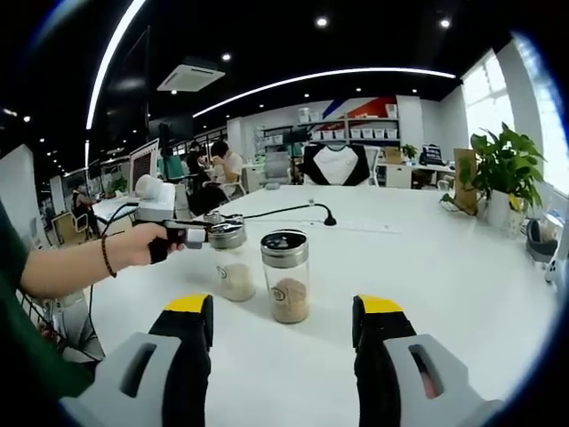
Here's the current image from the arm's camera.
Question: hey which is further back, pixel 300,277 or pixel 245,311
Answer in a sentence.
Answer: Of pixel 300,277 and pixel 245,311, the camera is farther from pixel 245,311.

Question: hey which is further back, pixel 146,302 or pixel 410,157
Answer in a sentence.
Answer: Of pixel 146,302 and pixel 410,157, the camera is farther from pixel 410,157.

Question: Pixel 238,195: more than 3.4 metres from the lens or not? (Y/N)
Answer: N

Question: i need the depth for pixel 178,204
[m] Answer in a sentence.
Answer: Seen from the camera, pixel 178,204 lies at a depth of 2.03 metres.

Question: Estimate the camera's range to pixel 399,181. [m] Answer in a sentence.
Answer: Along the camera's viewing axis, pixel 399,181 is 2.26 metres out.

